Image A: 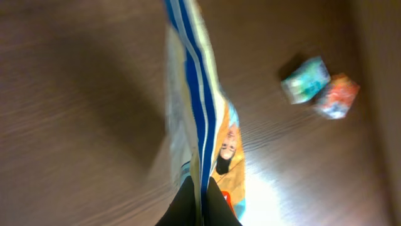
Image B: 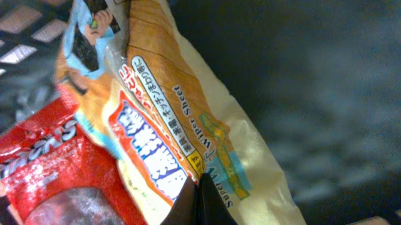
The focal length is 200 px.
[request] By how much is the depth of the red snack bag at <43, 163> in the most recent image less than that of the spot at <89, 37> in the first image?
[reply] 11.6 cm
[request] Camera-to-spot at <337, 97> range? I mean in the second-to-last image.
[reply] 38.4 cm
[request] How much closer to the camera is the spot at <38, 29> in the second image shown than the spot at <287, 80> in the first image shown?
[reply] 23.0 cm
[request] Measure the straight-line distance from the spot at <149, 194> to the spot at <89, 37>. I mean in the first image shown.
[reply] 24.7 cm
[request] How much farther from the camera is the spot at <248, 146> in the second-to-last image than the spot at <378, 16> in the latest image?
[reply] 22.6 cm
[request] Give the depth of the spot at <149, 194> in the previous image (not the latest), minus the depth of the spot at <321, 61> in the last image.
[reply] 16.0 cm
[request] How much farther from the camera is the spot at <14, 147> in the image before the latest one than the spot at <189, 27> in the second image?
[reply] 9.8 cm
